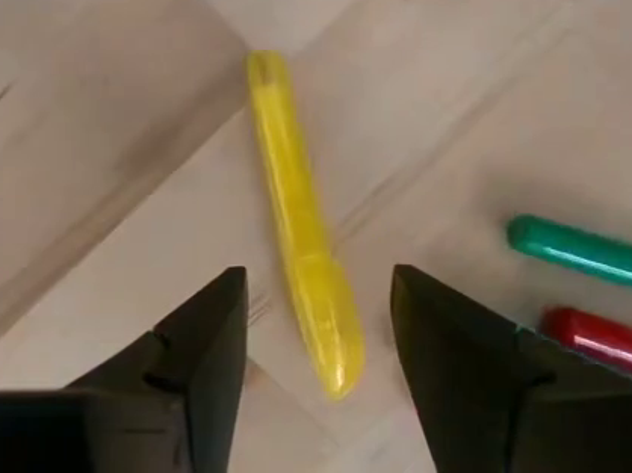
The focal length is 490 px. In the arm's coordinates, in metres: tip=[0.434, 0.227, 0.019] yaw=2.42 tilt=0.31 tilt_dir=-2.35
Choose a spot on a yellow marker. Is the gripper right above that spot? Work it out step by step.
Yellow marker: pixel (304, 245)
Spot straight below the gripper: (313, 274)
Gap right in the image ≈ -0.002 m
Gap up in the image ≈ 0.007 m
Image right, in the arm's axes = (cos(yaw), sin(yaw)) = (cos(2.42), sin(2.42)) = (-0.751, 0.661)
Image up, in the arm's axes = (-sin(yaw), cos(yaw)) = (-0.661, -0.751)
Move = gap right × image right + gap up × image up = -0.002 × (-0.751, 0.661) + 0.007 × (-0.661, -0.751) = (-0.003, -0.007) m
Target = tip + move = (0.434, 0.227) + (-0.003, -0.007) = (0.431, 0.220) m
Distance to move = √((-0.003)² + (-0.007)²) = 0.008 m
Lined up (within 0.02 m)? 0.008 < 0.02, so yes
